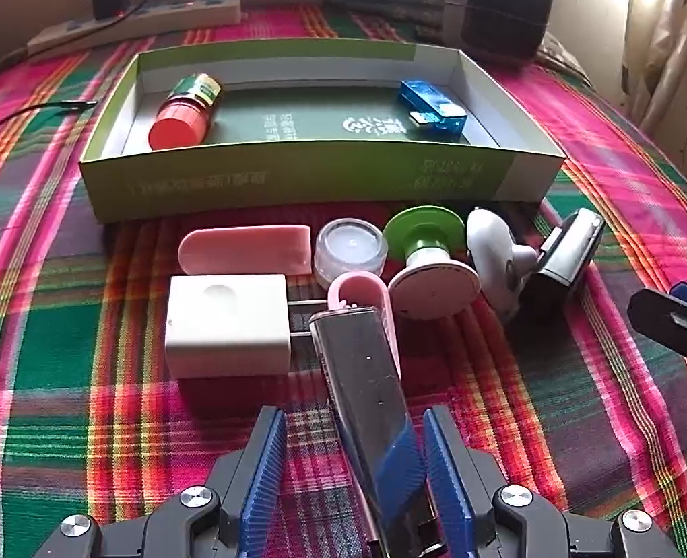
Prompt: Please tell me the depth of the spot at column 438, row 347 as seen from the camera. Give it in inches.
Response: 6.0in

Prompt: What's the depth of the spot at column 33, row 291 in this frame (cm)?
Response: 14.4cm

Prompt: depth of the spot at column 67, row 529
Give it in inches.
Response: 2.3in

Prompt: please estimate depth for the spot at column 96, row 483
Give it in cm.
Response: 10.2cm

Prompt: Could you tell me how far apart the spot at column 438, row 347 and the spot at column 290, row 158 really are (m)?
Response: 0.097m

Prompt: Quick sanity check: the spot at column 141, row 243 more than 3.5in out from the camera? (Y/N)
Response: Y

